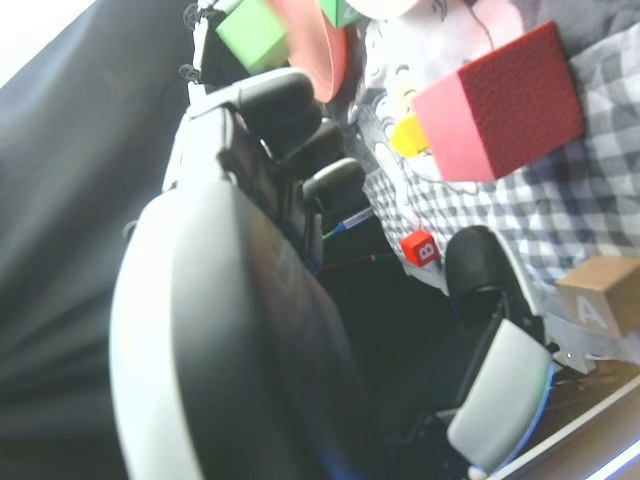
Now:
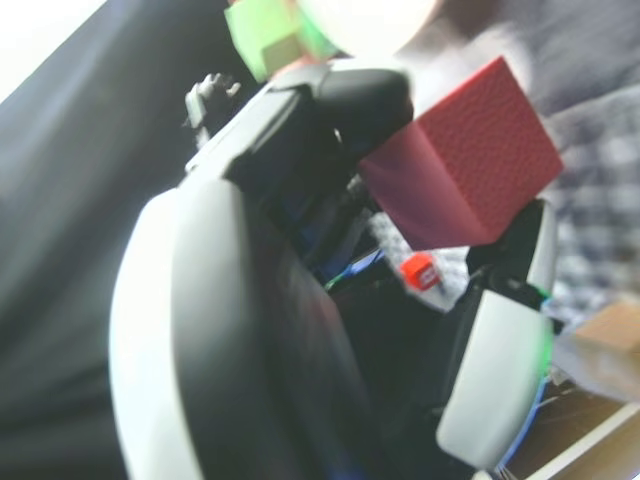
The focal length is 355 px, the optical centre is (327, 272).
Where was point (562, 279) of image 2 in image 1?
[548, 238]
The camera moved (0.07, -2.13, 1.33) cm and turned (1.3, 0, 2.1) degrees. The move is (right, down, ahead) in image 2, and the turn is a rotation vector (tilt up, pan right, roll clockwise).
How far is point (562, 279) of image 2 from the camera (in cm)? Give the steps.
In image 1: (548, 238)
Lens distortion: too large to triangulate
Estimated depth ~ 16.5 cm
